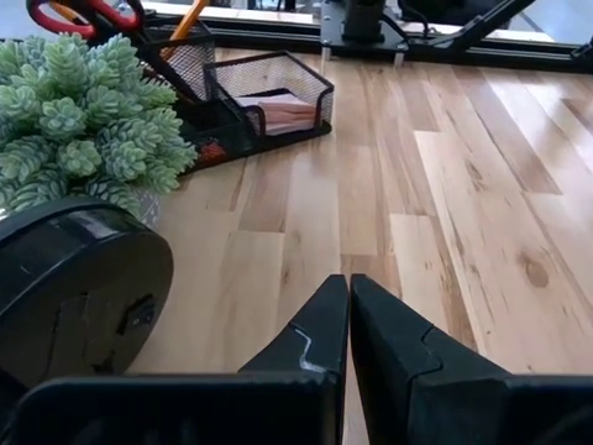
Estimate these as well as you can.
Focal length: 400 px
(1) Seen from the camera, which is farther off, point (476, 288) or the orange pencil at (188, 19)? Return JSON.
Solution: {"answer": "orange pencil at (188, 19)"}
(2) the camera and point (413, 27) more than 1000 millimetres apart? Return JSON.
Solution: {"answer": false}
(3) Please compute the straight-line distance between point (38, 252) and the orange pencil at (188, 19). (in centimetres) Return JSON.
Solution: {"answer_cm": 30.4}
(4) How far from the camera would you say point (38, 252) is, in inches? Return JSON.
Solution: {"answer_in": 5.6}
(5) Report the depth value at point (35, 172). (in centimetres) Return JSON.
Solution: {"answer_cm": 21.1}
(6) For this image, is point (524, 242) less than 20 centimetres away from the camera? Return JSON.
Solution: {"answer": false}
